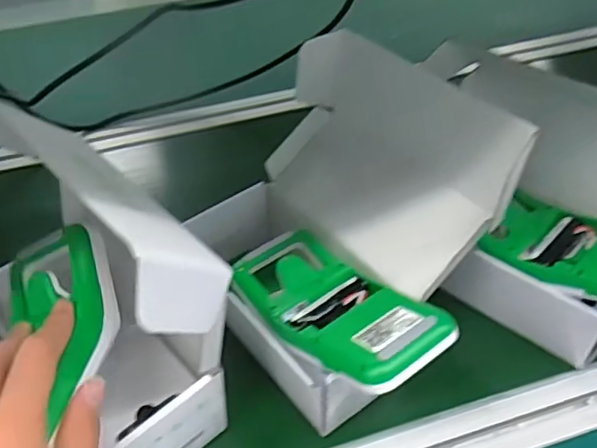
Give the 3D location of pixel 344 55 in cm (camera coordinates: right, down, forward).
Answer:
(3.7, -13.6, 47.6)

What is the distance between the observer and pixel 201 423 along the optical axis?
0.392 metres

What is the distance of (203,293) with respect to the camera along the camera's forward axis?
12.13 inches

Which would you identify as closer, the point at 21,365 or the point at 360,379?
the point at 21,365

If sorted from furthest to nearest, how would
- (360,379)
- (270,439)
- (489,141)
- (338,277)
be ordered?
(270,439), (338,277), (489,141), (360,379)

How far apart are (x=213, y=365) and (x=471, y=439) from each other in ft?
0.651

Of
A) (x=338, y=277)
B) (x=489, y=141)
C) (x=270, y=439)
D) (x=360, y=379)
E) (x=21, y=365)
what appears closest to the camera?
(x=21, y=365)

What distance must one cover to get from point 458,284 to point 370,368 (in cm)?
18.3

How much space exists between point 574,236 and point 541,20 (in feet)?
3.150

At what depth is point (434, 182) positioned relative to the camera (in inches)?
16.71

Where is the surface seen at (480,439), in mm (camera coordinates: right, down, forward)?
(133, 157, 430)

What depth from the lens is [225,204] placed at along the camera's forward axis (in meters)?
0.495

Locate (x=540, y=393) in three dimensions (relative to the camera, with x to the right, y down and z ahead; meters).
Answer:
(0.184, 0.129, 0.450)

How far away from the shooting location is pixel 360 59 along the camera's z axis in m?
0.461

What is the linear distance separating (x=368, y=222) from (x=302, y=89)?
0.136 metres

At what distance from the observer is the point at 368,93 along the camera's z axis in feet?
1.495

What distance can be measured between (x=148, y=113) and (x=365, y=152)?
360 mm

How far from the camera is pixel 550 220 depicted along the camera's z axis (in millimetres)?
475

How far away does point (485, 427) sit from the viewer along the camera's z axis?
1.400ft

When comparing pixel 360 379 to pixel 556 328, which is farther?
pixel 556 328

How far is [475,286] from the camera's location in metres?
0.476

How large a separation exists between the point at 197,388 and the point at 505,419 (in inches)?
8.97

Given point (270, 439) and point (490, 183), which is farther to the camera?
point (270, 439)
